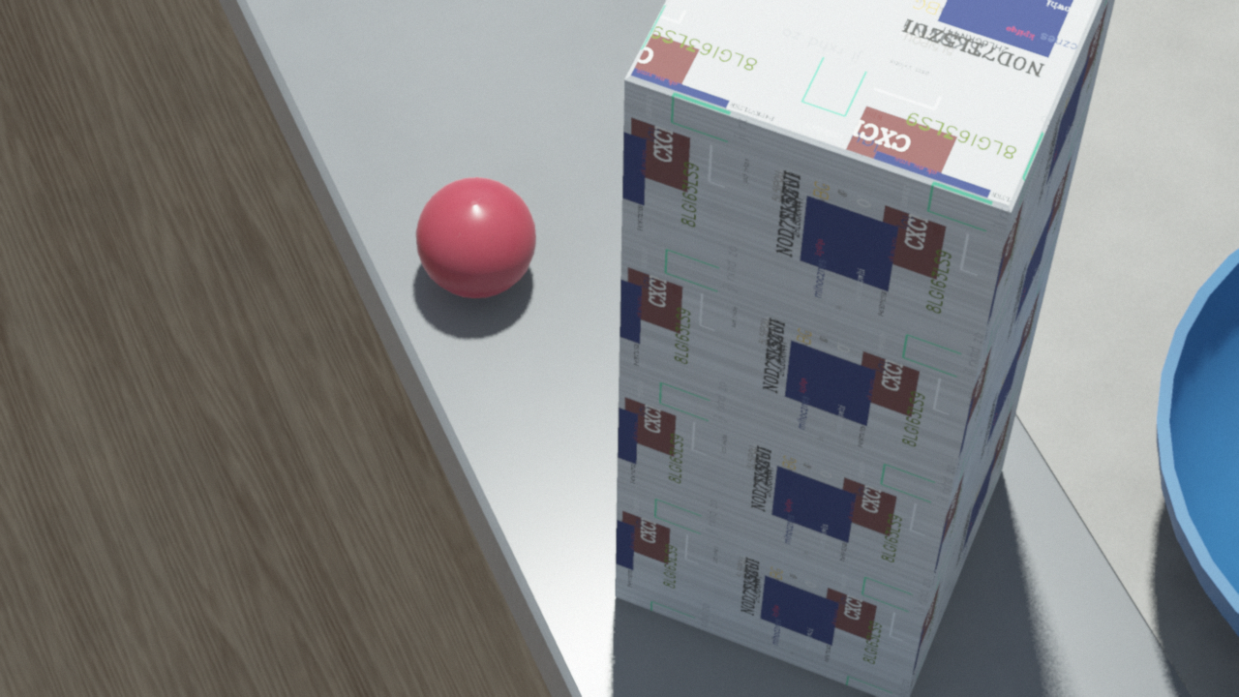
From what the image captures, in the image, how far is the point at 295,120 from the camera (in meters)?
0.808

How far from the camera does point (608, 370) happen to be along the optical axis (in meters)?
0.765

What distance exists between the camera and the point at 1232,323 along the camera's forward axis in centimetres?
73.8

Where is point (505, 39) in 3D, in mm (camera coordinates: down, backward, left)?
(-85, -822, 31)

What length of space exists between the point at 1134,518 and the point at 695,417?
0.499 ft

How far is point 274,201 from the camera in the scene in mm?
1856

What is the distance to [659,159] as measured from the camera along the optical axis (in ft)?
1.868

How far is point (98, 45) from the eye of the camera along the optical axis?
1920 mm

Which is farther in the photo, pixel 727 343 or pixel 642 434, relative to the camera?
pixel 642 434

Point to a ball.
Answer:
[475,237]

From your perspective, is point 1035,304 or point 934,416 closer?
point 934,416

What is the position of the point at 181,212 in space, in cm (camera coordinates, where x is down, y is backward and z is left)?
(-8.5, -185.1, 27.2)

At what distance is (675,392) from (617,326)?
136 mm

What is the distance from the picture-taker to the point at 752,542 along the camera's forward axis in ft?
2.226

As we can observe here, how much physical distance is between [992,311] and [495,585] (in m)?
1.162

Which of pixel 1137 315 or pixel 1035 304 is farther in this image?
pixel 1137 315

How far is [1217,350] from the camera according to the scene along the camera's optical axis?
2.415 feet

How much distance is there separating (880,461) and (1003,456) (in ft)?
0.385
